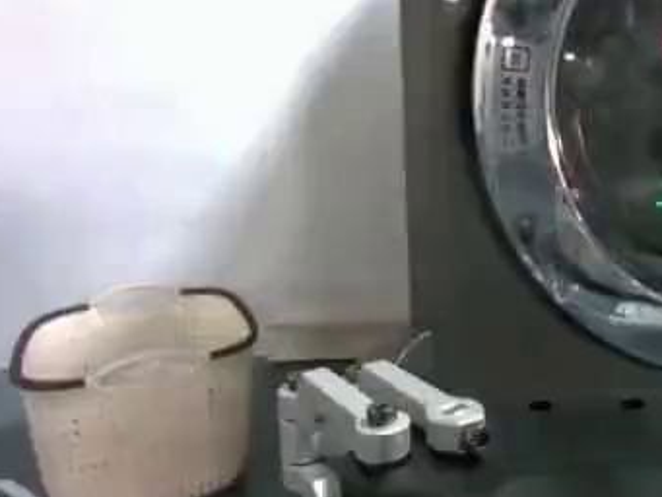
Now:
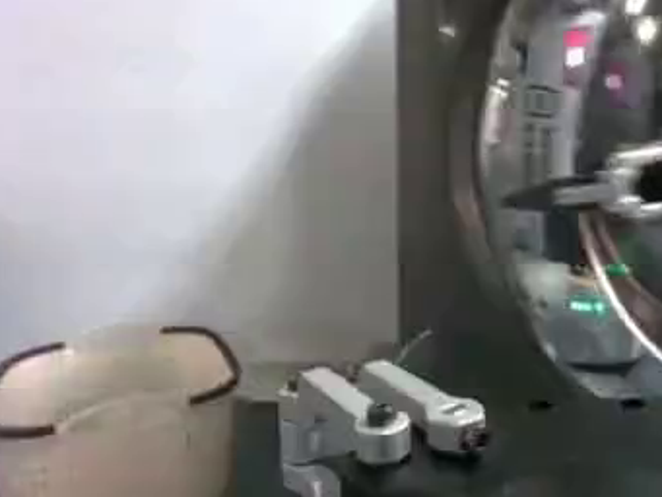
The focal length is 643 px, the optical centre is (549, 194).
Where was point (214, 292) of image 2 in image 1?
[230, 254]
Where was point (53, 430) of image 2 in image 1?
[83, 383]
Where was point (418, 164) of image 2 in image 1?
[424, 119]
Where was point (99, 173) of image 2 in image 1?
[113, 140]
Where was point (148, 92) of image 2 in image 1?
[157, 58]
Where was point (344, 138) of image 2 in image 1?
[352, 102]
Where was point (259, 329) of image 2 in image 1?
[277, 290]
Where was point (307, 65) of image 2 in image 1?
[313, 29]
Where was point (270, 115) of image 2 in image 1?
[279, 80]
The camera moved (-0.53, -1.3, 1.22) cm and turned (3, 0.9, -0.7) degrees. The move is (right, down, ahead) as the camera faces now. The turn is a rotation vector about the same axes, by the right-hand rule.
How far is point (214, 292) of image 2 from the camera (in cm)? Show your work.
Match in image 1: (230, 254)
Lens distortion: small
Corrected for the turn = (230, 254) rotated by (-3, -0.9, 0.7) degrees = (214, 285)
Shift in y = 285 - 292 = -7 px, too small to triangulate
Depth by eye ≈ 145.7 cm
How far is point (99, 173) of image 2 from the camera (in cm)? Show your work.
Match in image 1: (113, 140)
Lens distortion: small
Corrected for the turn = (113, 140) rotated by (-3, -0.9, 0.7) degrees = (100, 168)
Shift in y = 168 - 173 = -5 px, too small to triangulate
Depth by eye ≈ 141.2 cm
